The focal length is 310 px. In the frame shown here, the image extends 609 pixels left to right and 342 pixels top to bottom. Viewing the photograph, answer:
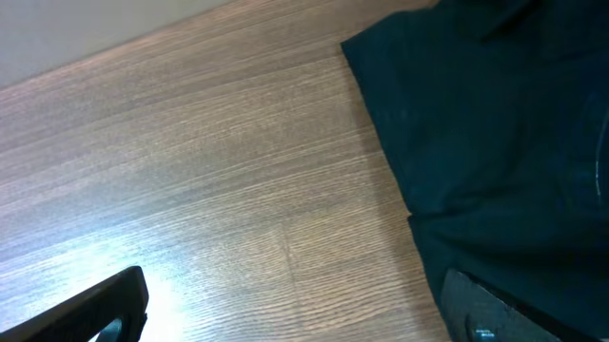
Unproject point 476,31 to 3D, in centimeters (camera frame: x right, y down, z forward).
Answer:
(15.0, -11.9, 26.2)

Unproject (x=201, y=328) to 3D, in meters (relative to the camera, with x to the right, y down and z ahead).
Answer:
(-0.090, 0.143, 0.276)

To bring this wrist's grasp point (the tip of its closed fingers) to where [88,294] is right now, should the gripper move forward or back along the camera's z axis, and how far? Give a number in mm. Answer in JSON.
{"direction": "back", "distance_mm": 22}

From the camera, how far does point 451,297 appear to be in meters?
0.091

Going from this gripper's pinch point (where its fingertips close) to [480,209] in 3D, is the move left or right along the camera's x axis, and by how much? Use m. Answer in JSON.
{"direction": "right", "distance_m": 0.126}

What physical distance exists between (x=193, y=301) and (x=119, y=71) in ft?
0.950

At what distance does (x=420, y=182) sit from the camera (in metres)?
0.242

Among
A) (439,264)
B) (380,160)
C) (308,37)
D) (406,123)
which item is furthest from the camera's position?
(308,37)

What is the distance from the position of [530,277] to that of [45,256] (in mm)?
441

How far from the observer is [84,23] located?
1.154 feet

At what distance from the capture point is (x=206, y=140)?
332mm

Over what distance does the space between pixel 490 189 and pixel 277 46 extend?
26.4 cm

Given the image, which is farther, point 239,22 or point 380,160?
point 239,22

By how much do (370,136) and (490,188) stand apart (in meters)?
0.119

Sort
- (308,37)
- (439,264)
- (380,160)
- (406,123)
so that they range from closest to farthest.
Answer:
(439,264) → (406,123) → (380,160) → (308,37)

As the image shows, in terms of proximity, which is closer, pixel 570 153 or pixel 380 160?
pixel 570 153

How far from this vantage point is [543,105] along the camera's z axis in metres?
0.231

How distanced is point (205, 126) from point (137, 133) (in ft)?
0.266

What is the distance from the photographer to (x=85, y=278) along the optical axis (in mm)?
305

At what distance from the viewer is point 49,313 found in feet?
0.209

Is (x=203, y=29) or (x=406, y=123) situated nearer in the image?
(x=406, y=123)

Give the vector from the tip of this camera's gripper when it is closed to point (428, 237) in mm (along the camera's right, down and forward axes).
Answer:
(95, 16, 134)

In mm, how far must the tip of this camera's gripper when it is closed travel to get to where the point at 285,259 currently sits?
195

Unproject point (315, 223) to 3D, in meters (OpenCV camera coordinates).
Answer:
(0.013, 0.050, 0.289)

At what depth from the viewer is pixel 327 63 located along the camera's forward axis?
1.111ft

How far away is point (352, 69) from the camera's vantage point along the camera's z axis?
0.317m

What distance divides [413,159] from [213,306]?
0.718 ft
